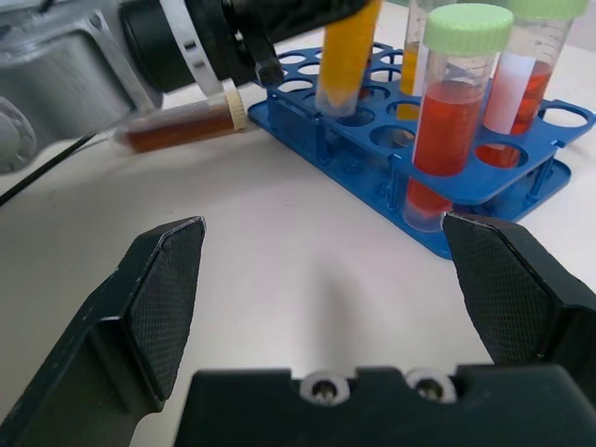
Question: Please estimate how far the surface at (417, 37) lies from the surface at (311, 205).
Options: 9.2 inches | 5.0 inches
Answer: 5.0 inches

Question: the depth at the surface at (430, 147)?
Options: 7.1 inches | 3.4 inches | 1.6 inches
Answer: 7.1 inches

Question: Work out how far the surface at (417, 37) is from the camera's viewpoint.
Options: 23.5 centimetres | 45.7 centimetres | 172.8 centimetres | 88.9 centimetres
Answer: 23.5 centimetres

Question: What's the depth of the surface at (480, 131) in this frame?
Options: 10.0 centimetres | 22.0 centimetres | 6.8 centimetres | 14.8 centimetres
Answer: 22.0 centimetres

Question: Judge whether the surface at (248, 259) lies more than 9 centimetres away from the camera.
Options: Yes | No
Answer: Yes

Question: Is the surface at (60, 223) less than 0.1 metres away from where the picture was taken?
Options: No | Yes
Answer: No

